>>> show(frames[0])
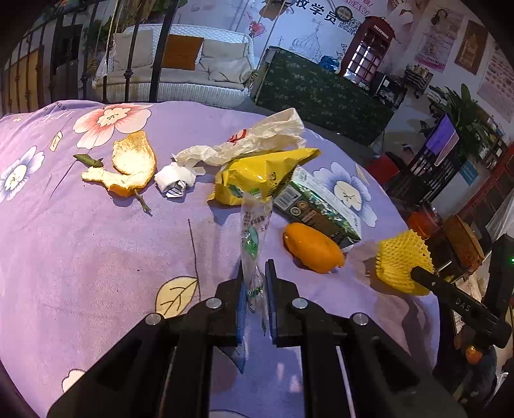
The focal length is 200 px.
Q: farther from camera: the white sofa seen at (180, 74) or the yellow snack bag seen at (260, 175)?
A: The white sofa
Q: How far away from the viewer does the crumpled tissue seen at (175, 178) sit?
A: 0.200 meters
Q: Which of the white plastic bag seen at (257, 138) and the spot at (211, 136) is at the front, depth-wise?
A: The white plastic bag seen at (257, 138)
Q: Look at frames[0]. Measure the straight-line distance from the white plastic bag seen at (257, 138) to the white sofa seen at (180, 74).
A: 1.335 meters
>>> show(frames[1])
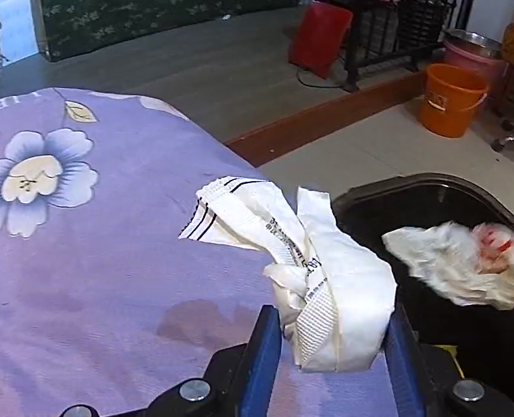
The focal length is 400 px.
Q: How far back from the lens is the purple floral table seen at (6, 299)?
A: 0.249 meters
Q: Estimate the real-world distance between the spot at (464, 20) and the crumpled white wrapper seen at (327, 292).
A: 2.428 meters
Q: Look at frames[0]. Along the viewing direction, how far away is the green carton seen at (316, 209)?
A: 0.225 meters
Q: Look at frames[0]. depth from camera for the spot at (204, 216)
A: 0.208 meters
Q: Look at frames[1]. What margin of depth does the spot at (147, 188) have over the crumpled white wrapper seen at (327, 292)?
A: 0.211 meters
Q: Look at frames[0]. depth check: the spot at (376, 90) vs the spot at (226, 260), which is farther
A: The spot at (376, 90)
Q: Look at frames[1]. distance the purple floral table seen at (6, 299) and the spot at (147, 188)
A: 0.147 meters
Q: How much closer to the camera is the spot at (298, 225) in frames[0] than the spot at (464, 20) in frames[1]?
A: 1.707 meters
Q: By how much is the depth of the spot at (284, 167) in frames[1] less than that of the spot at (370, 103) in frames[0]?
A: 0.587 meters
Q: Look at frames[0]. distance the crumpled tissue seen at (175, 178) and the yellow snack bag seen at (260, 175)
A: 0.094 meters
